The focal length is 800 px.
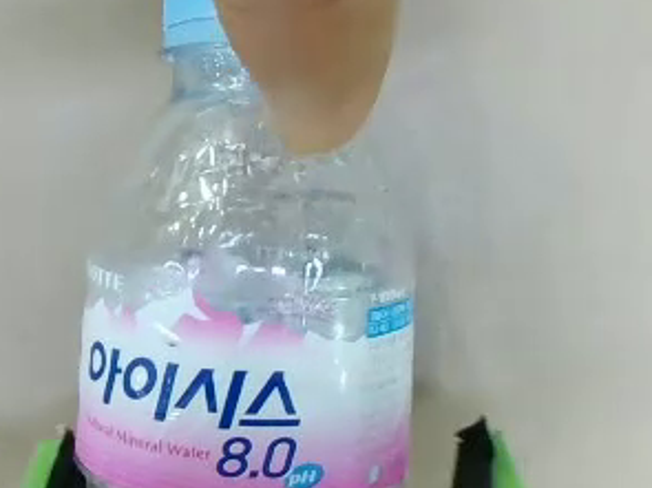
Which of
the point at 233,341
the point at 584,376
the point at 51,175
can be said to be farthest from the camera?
the point at 584,376

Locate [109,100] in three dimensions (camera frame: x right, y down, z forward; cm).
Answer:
(-4.3, -2.9, 15.5)

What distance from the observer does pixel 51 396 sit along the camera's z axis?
0.161 m

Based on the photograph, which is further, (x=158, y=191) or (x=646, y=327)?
(x=646, y=327)

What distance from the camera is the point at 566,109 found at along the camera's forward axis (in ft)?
0.552

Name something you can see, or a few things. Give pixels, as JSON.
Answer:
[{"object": "clear plastic bottle", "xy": [250, 444]}]

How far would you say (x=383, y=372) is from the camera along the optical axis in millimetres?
124

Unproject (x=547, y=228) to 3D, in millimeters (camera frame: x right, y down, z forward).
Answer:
(48, -3, 171)

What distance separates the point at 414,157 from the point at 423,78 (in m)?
0.017

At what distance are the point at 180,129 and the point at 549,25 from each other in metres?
0.088

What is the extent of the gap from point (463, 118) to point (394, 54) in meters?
0.020

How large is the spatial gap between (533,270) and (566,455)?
0.045m

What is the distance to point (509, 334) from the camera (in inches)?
6.78

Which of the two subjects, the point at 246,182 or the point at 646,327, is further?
the point at 646,327

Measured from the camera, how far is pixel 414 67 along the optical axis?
16.3 centimetres

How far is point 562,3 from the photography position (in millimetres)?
166

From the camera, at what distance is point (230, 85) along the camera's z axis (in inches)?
4.86

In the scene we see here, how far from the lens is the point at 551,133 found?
168 millimetres
